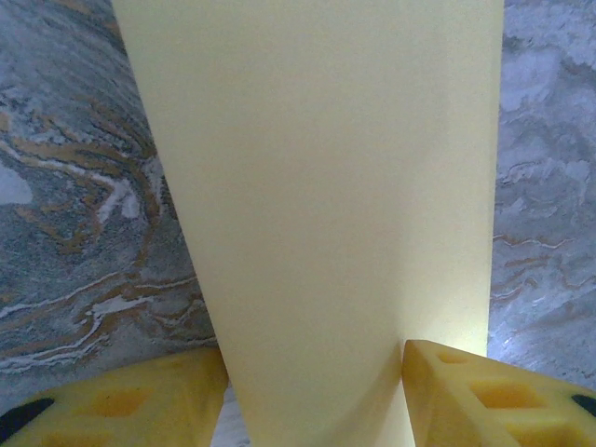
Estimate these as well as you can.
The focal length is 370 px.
At what distance from the camera does the paper at (318, 186) appear? Measure in inches. Answer: 2.9
Distance, pixel (401, 264) to the paper at (318, 186)? Measure in inches. Answer: 1.3
Please compare pixel (401, 264) and pixel (166, 98) and say which is nearer to the camera. Answer: pixel (166, 98)
How far off is pixel (451, 433) from whoever took this picture? Measure in inches. Answer: 2.5
Work out how far pixel (378, 54) is from the camera's viewpoint. Measure in inches. Answer: 2.7
Give the depth of pixel (178, 171) relative to the camera. Measure in inches. Answer: 2.7
From the camera, how far is pixel (315, 71)? Measure in inches. Answer: 2.6
Quick one: depth of pixel (273, 422)? Measure in inches. Answer: 3.7
